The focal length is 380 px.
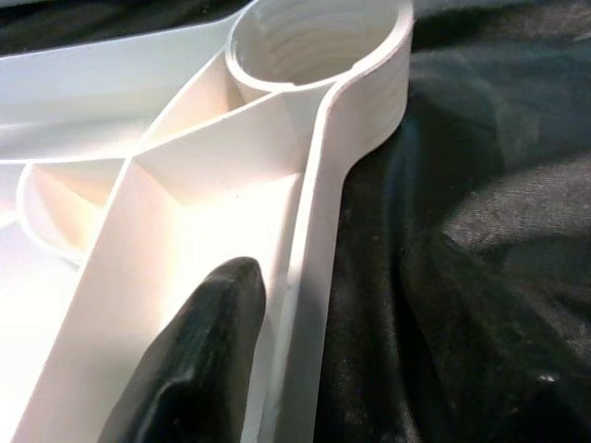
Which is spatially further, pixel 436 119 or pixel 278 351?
pixel 436 119

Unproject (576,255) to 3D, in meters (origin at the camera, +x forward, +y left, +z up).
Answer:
(0.095, -0.070, -0.008)

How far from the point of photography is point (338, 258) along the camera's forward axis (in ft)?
0.36

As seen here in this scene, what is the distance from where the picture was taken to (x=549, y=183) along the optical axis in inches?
4.18

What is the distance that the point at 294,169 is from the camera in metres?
0.13

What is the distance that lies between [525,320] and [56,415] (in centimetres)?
10.3

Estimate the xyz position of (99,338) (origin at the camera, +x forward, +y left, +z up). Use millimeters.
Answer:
(104, 55, -32)

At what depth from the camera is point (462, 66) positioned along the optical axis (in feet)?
0.46

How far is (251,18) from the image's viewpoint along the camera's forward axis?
13.4cm

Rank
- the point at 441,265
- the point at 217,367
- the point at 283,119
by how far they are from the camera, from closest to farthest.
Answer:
1. the point at 217,367
2. the point at 441,265
3. the point at 283,119

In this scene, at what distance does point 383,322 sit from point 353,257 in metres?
0.02

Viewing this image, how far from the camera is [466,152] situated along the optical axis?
12.0 cm

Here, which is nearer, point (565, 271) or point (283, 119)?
point (565, 271)

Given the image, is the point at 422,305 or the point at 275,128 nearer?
the point at 422,305

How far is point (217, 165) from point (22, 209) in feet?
0.24

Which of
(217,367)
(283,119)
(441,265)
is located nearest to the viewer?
(217,367)

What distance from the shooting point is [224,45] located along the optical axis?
0.13 m

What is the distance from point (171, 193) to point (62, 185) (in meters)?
0.04

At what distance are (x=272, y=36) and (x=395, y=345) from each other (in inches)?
4.44

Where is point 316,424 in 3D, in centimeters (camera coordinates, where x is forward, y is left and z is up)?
(8.9, -0.4, -4.8)

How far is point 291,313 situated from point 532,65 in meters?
0.12

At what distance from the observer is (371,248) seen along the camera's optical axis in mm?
109

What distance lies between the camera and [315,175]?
0.319 ft
